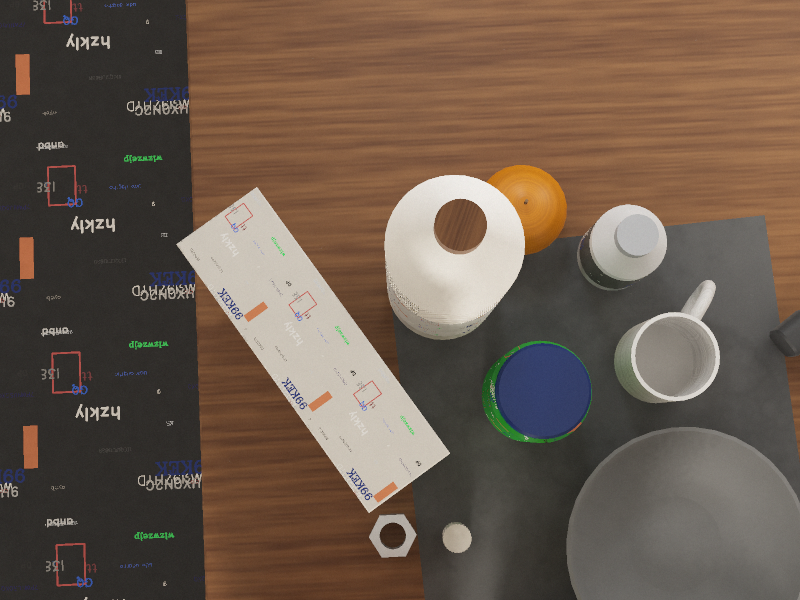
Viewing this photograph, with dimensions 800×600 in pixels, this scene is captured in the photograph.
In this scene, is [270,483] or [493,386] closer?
[493,386]

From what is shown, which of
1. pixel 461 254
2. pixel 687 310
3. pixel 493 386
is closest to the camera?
pixel 461 254

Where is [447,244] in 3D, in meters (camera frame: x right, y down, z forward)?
(0.027, -0.031, 0.757)

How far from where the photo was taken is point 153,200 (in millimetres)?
2028

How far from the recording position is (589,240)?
39.43 inches

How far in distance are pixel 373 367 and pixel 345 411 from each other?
31 millimetres

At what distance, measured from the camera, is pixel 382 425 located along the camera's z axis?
0.782 metres

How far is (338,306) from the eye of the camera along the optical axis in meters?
0.788

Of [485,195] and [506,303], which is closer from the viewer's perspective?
[485,195]

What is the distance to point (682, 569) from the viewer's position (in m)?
1.042

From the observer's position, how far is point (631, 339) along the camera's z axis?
39.36 inches

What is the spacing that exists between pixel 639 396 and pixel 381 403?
0.321 m

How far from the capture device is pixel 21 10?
6.749 feet

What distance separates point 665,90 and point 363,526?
42.6 cm

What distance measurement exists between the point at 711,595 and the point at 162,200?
1.220 meters

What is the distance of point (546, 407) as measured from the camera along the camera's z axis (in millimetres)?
940

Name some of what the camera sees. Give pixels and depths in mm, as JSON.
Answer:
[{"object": "cap", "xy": [456, 537], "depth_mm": 1022}, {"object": "bottle", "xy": [451, 255], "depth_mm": 777}]

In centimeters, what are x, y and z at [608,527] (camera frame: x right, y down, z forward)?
(16.2, 17.7, 104.1)
